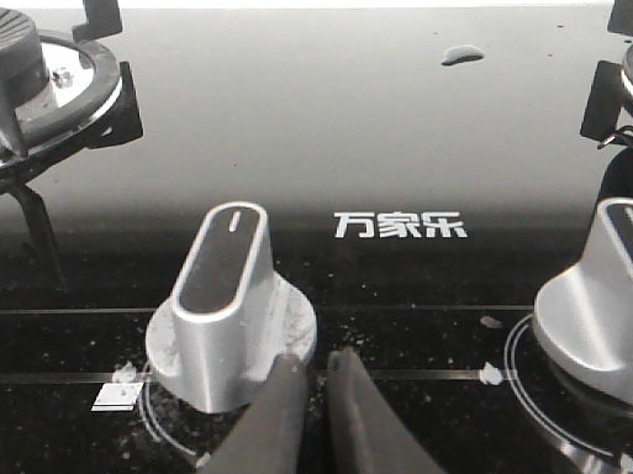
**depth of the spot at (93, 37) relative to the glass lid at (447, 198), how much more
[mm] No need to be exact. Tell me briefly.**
I don't see a glass lid.

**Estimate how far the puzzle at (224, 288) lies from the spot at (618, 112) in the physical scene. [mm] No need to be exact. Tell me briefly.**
I can't find the puzzle in this picture.

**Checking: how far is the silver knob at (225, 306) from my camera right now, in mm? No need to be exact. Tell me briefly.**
The depth is 125 millimeters.

